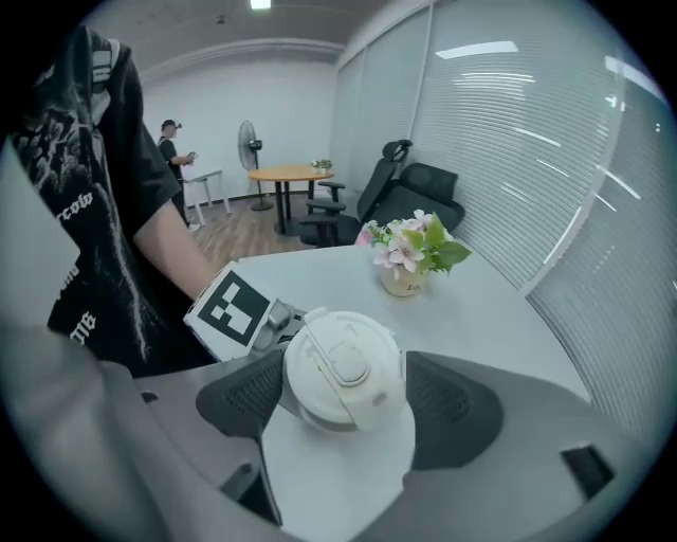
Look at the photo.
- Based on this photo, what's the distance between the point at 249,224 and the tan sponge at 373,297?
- I can't find the tan sponge in this picture.
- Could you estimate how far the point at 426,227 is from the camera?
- Around 306mm.
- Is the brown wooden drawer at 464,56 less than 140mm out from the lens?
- I don't see the brown wooden drawer anywhere in the frame.
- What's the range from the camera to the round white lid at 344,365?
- Around 88mm.
